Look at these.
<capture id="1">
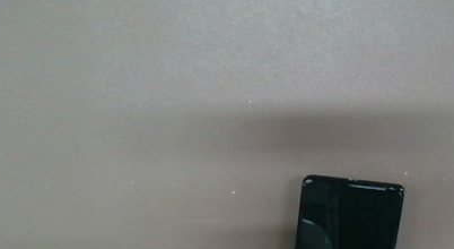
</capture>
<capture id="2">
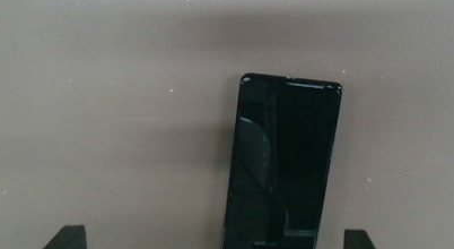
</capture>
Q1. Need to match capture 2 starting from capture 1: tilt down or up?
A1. down

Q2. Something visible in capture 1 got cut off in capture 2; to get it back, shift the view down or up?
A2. up

